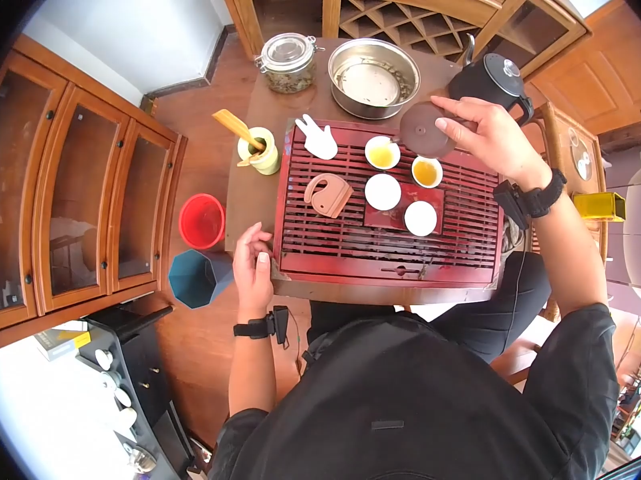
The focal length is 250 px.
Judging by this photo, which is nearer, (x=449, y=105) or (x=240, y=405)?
(x=449, y=105)

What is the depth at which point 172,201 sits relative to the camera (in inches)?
42.79

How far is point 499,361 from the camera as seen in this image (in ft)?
3.77

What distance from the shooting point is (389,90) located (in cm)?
41.2

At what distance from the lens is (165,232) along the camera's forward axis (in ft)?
3.51

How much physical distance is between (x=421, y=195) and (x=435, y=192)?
0.03m

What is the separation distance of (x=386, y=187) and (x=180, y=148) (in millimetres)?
1154

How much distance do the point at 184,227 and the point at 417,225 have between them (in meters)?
0.93

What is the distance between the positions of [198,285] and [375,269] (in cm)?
85.9

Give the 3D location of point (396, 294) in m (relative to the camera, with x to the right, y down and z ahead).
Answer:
(0.144, 0.102, 0.444)

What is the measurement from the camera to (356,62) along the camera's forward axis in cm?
41.5

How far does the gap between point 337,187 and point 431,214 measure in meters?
0.15

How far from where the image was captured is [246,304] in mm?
387

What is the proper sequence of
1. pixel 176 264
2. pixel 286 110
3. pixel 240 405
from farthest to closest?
pixel 176 264
pixel 286 110
pixel 240 405

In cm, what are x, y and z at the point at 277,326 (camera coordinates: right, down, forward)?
(-7.9, 15.6, 42.4)

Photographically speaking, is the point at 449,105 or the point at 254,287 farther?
the point at 254,287

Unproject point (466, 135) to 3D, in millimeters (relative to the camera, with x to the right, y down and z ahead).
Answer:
(164, -121, 226)

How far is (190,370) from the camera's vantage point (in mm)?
1120

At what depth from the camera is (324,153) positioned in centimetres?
38.4

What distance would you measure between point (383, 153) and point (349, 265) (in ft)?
0.62

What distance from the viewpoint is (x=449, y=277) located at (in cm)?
39.7

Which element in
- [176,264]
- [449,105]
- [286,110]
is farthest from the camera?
[176,264]
